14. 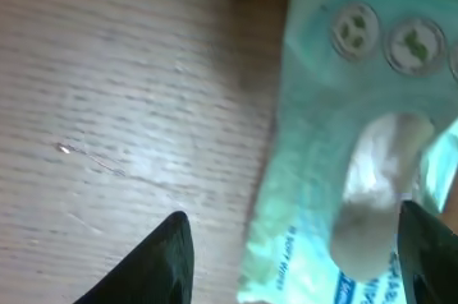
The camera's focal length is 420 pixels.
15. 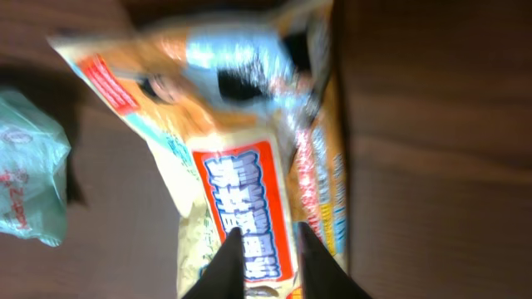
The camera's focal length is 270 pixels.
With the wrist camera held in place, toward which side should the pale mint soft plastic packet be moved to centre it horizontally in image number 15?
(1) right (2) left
(1)
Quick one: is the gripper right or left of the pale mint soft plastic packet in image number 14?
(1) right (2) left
(2)
